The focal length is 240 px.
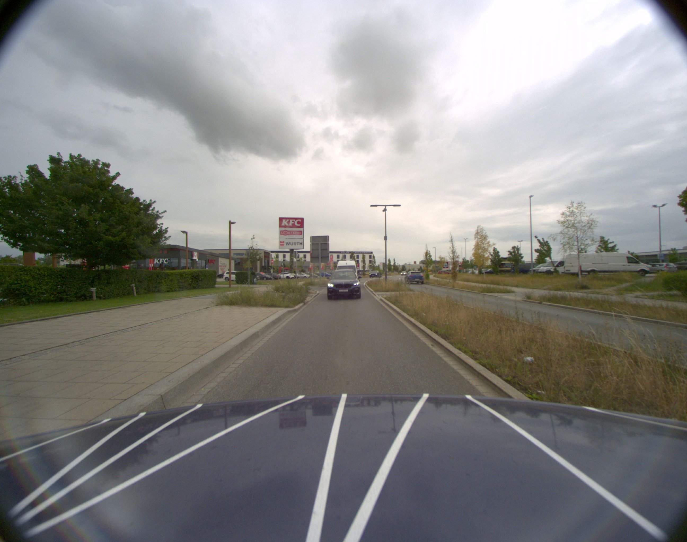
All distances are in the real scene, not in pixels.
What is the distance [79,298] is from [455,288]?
76.3 feet

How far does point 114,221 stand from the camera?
10.1 metres

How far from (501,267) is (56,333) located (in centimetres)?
4958

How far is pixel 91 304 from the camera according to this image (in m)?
9.74

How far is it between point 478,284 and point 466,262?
4503 cm

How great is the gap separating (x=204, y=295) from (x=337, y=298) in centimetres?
767

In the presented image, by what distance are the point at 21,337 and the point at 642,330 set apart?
50.8ft

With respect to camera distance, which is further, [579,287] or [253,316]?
[579,287]

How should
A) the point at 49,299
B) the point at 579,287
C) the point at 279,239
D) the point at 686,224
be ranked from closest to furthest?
the point at 686,224 < the point at 49,299 < the point at 579,287 < the point at 279,239

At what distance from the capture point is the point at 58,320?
6728 millimetres

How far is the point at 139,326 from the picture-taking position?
642 cm

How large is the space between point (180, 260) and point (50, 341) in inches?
2006

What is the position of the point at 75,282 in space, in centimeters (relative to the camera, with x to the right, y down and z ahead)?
(-1108, 36, 991)

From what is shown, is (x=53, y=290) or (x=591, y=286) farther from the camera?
(x=591, y=286)

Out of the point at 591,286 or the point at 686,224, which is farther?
the point at 591,286

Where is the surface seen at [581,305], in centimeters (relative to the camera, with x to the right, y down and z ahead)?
(961, 130, 981)

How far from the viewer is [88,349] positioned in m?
4.58

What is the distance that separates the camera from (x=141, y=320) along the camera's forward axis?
7.27m

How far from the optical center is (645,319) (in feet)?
24.7

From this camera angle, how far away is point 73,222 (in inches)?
365

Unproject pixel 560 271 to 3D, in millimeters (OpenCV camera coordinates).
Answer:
(26443, -241, 29643)

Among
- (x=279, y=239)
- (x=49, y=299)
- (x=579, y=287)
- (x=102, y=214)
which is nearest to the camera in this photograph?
(x=49, y=299)

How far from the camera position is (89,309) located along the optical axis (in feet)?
28.3
